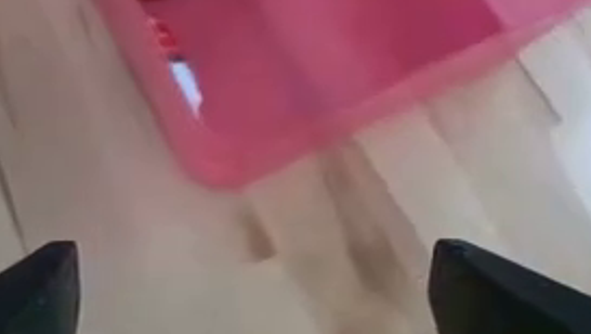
What is the depth value of the spot at 470,222? A rough figure will do.
Answer: 0.30 m
How far from the camera would you say the spot at 563,7 is? A rough figure will do.
Answer: 0.32 m
is the spot at 182,139 closer than 0.1 m to the camera
Reply YES or NO.
Answer: NO
From this vantage point, how far off is the spot at 280,5? A rough figure will do.
Answer: 0.31 m
Estimate, in the real 3D scene, the distance from the spot at 202,289 to the spot at 390,254. A rough figure will do.
Answer: 0.08 m
